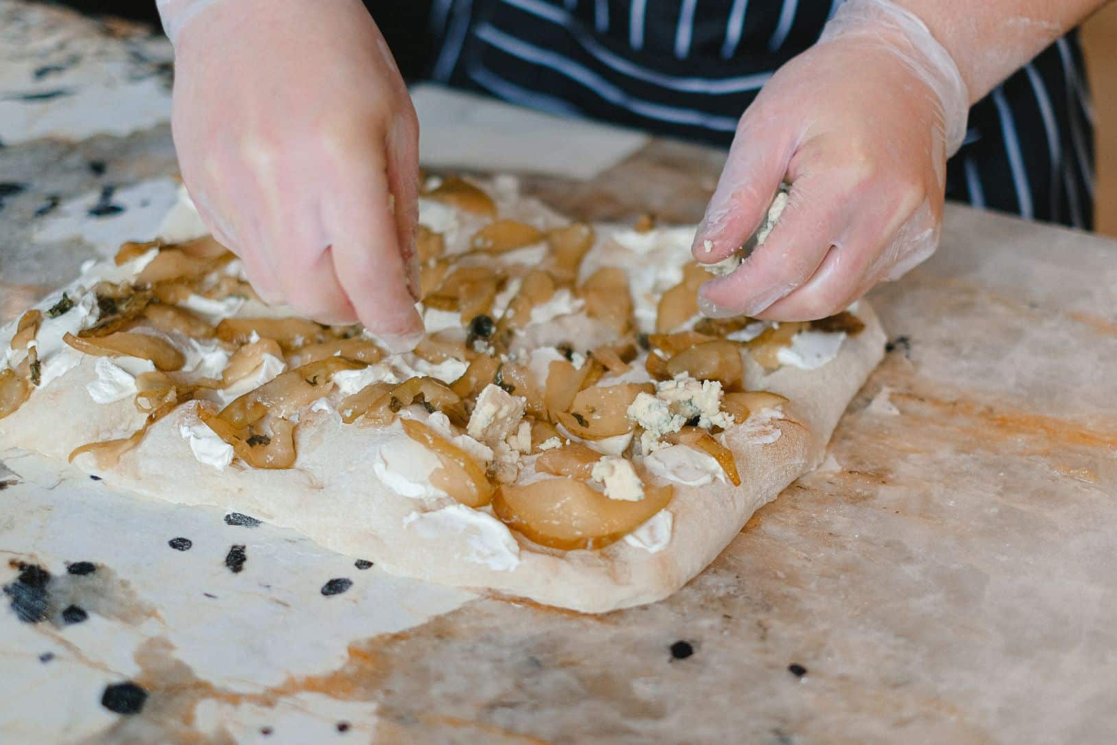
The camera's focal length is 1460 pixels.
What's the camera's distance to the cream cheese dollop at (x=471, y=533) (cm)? 49
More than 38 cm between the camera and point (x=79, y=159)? yes
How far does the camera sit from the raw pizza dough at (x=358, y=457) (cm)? 52
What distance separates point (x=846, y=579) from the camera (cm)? 51
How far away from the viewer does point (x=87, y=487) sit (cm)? 53
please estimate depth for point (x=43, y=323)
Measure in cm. 56
